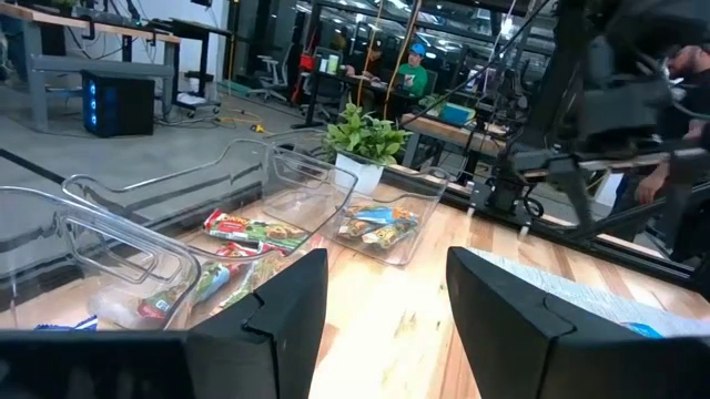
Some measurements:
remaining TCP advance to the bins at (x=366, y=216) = 402 mm
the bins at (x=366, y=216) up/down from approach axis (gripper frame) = 148 mm down
